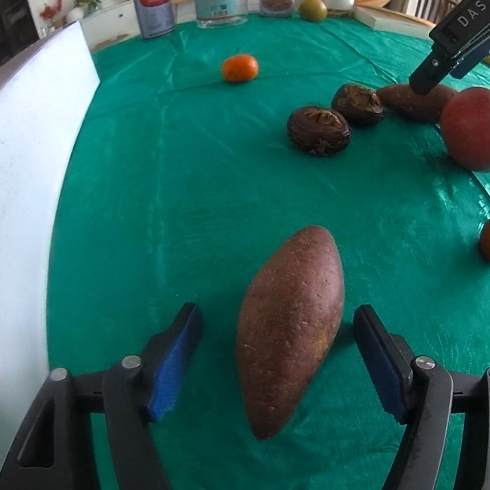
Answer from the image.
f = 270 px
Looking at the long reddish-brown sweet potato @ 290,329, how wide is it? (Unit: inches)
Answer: 1.5 in
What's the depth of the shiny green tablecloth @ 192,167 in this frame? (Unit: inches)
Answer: 6.7 in
